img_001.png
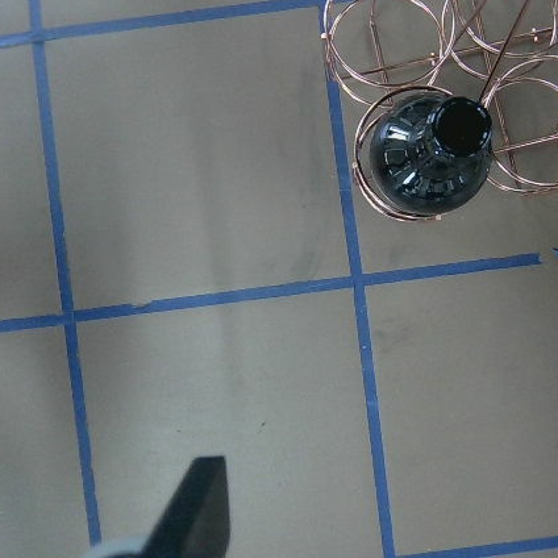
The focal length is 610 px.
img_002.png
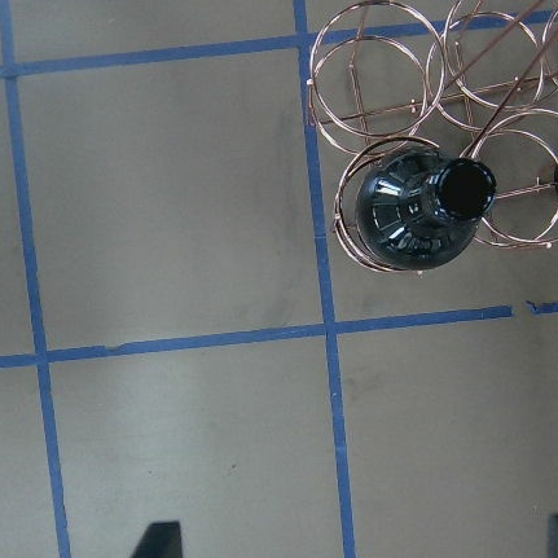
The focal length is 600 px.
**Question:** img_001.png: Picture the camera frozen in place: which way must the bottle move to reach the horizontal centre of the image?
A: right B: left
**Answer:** B

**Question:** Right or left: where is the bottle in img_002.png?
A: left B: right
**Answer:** B

